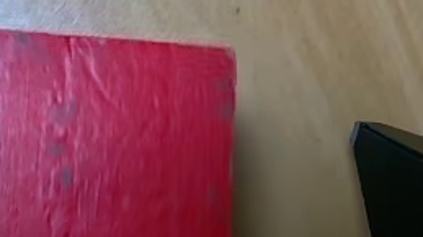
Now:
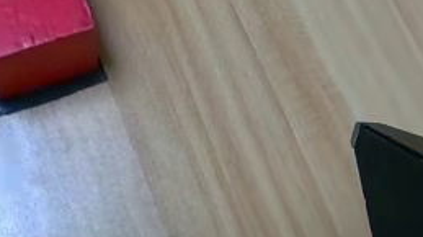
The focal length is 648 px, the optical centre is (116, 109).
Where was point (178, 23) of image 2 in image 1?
out of view
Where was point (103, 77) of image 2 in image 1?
out of view
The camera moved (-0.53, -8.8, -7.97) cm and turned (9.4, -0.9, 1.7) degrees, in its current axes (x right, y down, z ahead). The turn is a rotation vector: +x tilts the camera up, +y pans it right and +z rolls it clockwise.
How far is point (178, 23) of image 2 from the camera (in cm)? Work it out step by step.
In image 1: out of view, so can't triangulate
Depth by eye ≈ 25.5 cm
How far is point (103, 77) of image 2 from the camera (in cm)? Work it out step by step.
In image 1: out of view, so can't triangulate
Depth by eye ≈ 24.8 cm
